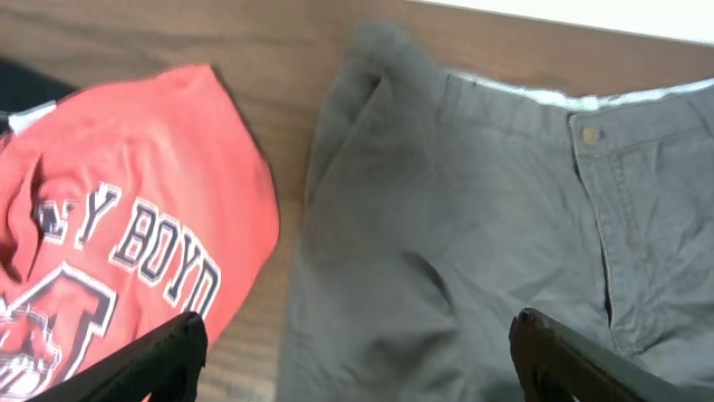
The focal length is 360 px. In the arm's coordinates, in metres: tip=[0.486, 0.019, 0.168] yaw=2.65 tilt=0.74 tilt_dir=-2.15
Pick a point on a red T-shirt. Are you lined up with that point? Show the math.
Red T-shirt: pixel (140, 213)
Where the gripper would land if lowered vertically: (338, 315)
Gap right in the image: about -0.143 m
Gap up in the image: about 0.068 m
Image right, in the arm's axes = (cos(yaw), sin(yaw)) = (cos(2.65), sin(2.65)) = (-0.882, 0.472)
Image up, in the arm's axes = (-sin(yaw), cos(yaw)) = (-0.472, -0.882)
Move = gap right * image right + gap up * image up = -0.143 * (-0.882, 0.472) + 0.068 * (-0.472, -0.882) = (0.094, -0.127) m
New position = tip + move = (0.486, 0.019) + (0.094, -0.127) = (0.580, -0.108) m
Length of the move = sqrt(0.094^2 + (-0.127)^2) = 0.158 m
Lined up (within 0.02 m)? 0.158 >= 0.02, so no
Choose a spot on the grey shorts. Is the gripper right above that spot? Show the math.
Grey shorts: pixel (507, 199)
Where the gripper would land if lowered vertically: (338, 315)
Gap right in the image: about 0.136 m
Gap up in the image: about 0.093 m
Image right, in the arm's axes = (cos(yaw), sin(yaw)) = (cos(2.65), sin(2.65)) = (-0.882, 0.472)
Image up, in the arm's axes = (-sin(yaw), cos(yaw)) = (-0.472, -0.882)
Move = gap right * image right + gap up * image up = 0.136 * (-0.882, 0.472) + 0.093 * (-0.472, -0.882) = (-0.164, -0.018) m
New position = tip + move = (0.486, 0.019) + (-0.164, -0.018) = (0.322, 0.001) m
Length of the move = sqrt((-0.164)^2 + (-0.018)^2) = 0.165 m
Lined up (within 0.02 m)? 0.165 >= 0.02, so no
